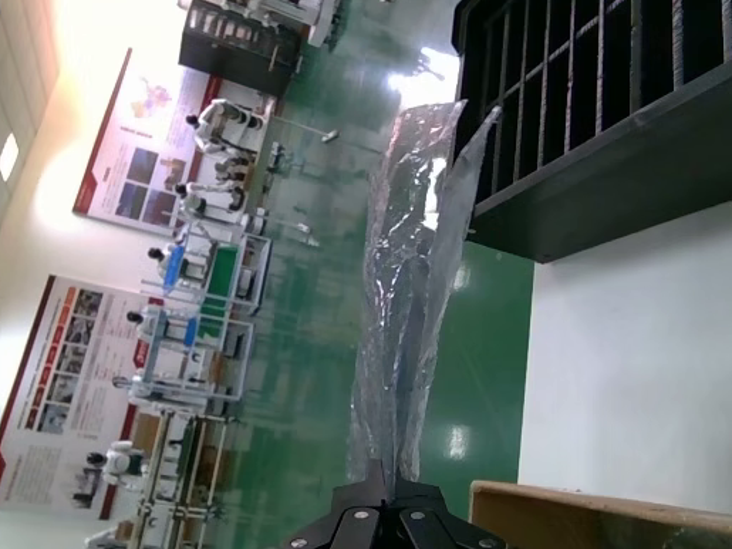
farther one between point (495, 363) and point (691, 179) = point (495, 363)
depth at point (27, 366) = 6.93 meters
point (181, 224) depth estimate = 7.88 meters
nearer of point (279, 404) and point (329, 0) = point (279, 404)
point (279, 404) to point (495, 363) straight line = 3.20 meters
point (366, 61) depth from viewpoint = 4.92 meters
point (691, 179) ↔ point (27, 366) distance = 8.00 meters
